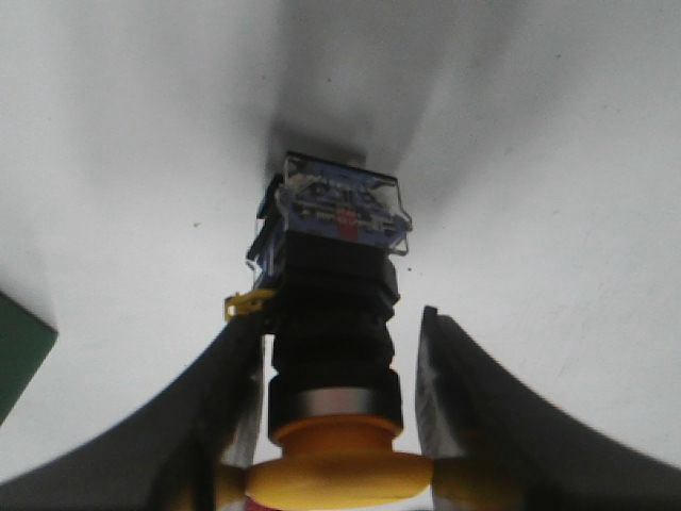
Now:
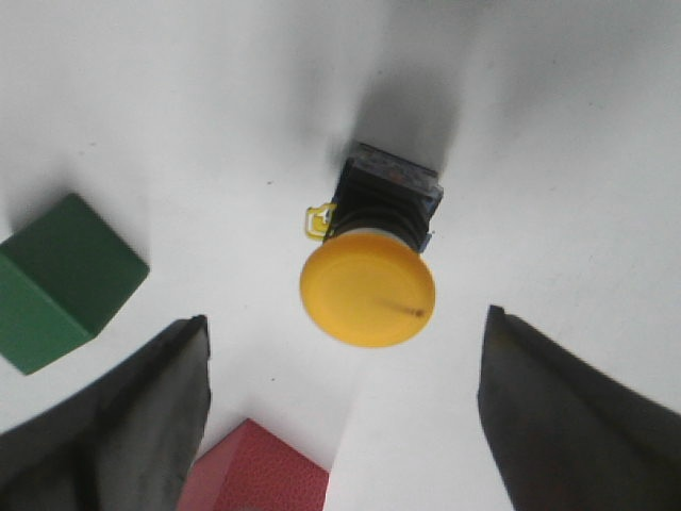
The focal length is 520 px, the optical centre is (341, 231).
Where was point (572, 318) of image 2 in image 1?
[578, 351]
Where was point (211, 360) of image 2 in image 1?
hidden
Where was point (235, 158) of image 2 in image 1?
[145, 198]
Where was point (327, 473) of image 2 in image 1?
out of view
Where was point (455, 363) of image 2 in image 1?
hidden
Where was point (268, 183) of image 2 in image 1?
[194, 225]
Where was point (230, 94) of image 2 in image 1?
[124, 118]
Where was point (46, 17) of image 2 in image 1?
out of view
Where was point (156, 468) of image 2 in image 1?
on the gripper
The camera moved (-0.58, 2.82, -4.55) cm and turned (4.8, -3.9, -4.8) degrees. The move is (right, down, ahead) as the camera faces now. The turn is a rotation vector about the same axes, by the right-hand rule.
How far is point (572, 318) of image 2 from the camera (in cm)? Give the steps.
Same point in image 1: (578, 351)
Lens distortion: small
Without the rotation = (578, 351) rotated by (-4.8, 3.9, 4.8) degrees = (615, 425)
Shift in y = 425 - 318 = 107 px
Pixels from centre = 425 - 231 = 194 px
Depth = (focal length * move down - pixels from centre * move ahead) / shift = (520 * 2.82 - 194 * (-4.55)) / 107 = (1466.4 - (-882.7)) / 107 = 2349.1 / 107 = 22.0 cm
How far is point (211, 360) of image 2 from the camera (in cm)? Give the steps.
Same point in image 1: hidden, so can't triangulate
Depth by eye ~ 26.9 cm
